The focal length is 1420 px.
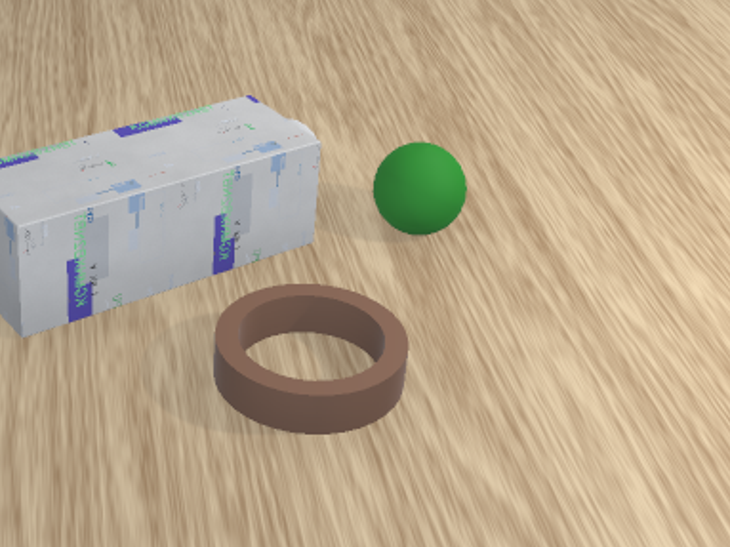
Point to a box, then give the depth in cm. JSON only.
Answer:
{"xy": [136, 210], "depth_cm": 75.3}

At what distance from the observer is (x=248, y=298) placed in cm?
75.4

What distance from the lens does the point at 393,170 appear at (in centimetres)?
84.3

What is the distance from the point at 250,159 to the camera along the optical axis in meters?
0.791

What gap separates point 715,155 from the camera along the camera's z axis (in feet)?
3.287

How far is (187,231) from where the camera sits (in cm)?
78.4

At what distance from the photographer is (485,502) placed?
2.198 ft

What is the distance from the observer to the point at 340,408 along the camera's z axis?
69.5cm

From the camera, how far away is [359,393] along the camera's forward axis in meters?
0.695
